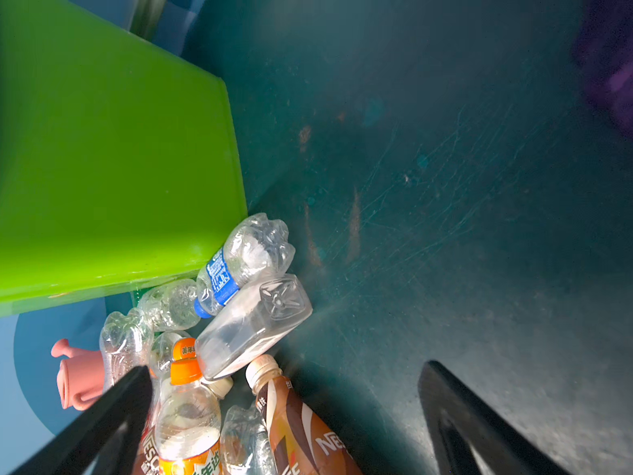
Q1. What's the approach distance from the fingertips to the brown Nescafe bottle at pixel (313, 460)?
A1. Approximately 1.6in.

Q2. What's the left-right separation from the fingertips to the brown Nescafe bottle at pixel (313, 460)?
A2. 1.1in right.

Q3. From the gripper's perspective, how far above or below its aim is the brown Nescafe bottle at pixel (313, 460)?
A3. 5.6in down.

